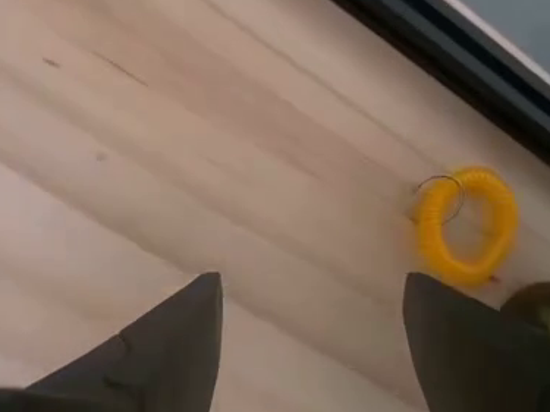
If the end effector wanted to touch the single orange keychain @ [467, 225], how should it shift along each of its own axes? Right by 77mm, down by 25mm and forward by 102mm.
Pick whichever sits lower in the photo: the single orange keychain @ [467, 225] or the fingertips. The fingertips.
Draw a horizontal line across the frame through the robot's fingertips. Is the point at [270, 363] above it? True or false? False.
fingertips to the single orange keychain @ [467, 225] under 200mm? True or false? True.
